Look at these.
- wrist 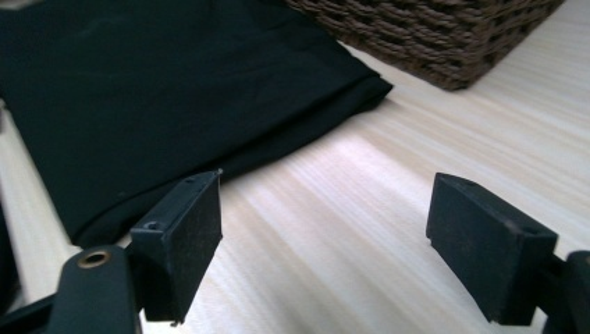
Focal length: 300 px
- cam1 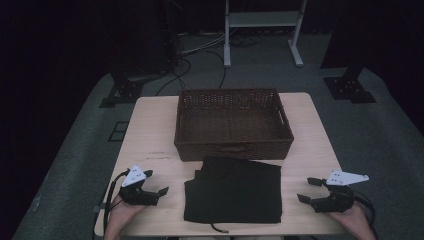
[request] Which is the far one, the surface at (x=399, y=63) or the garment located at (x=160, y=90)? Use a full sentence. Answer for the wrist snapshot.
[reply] From the camera's viewpoint, the farther of the surface at (x=399, y=63) and the garment located at (x=160, y=90) is the surface at (x=399, y=63).
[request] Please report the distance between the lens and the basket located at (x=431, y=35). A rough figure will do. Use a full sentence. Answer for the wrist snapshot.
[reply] From the look of it, the basket located at (x=431, y=35) is 18 cm from the camera.
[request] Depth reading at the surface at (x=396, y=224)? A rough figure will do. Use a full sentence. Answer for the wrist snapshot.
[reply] From the lens, the surface at (x=396, y=224) is about 14 cm away.
